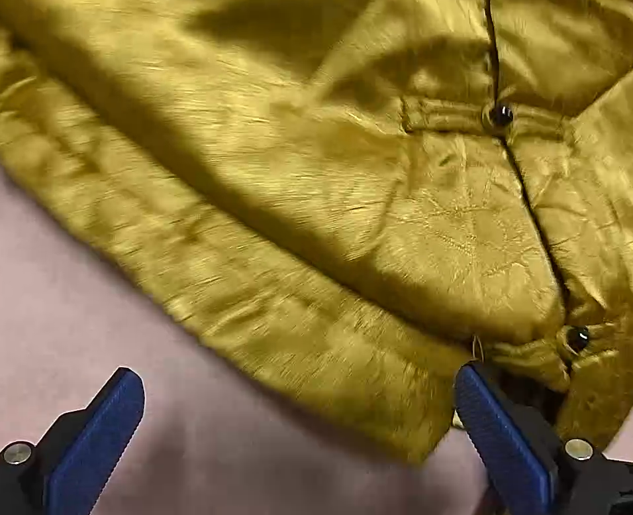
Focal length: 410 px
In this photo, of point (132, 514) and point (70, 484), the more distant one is point (132, 514).
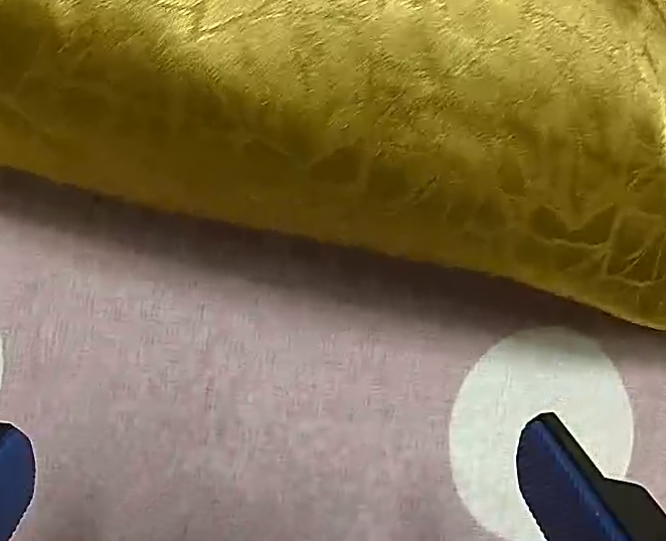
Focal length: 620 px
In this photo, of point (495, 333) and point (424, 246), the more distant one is point (495, 333).
